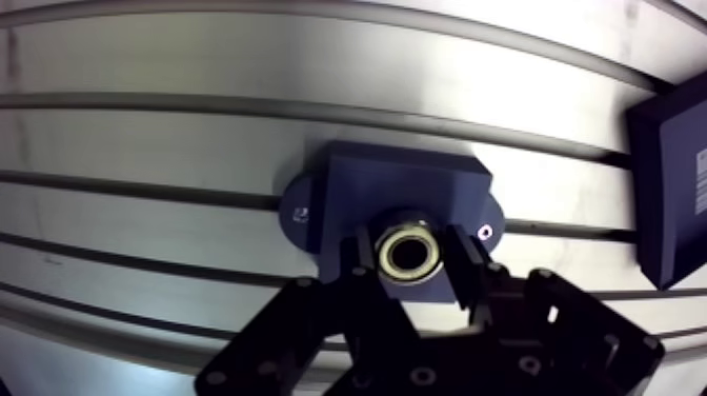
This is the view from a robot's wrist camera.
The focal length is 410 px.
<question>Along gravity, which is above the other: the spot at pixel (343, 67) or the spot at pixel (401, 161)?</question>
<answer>the spot at pixel (401, 161)</answer>
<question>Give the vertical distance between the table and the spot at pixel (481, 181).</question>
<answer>1.0 inches</answer>
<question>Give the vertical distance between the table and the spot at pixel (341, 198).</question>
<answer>1.0 inches</answer>
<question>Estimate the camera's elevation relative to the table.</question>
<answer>7.4 inches</answer>
